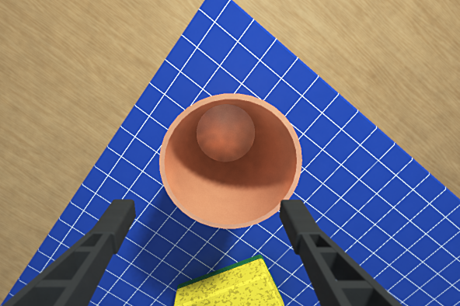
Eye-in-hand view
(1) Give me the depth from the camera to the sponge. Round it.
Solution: around 11 inches
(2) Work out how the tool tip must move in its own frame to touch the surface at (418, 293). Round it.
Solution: 9 inches to the right, 7 inches down, 5 inches forward
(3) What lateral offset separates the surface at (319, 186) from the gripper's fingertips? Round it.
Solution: 4 inches to the right
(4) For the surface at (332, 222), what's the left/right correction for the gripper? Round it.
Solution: 5 inches to the right
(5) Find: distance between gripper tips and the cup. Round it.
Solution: around 5 inches
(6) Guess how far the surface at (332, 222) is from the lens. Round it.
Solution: around 11 inches
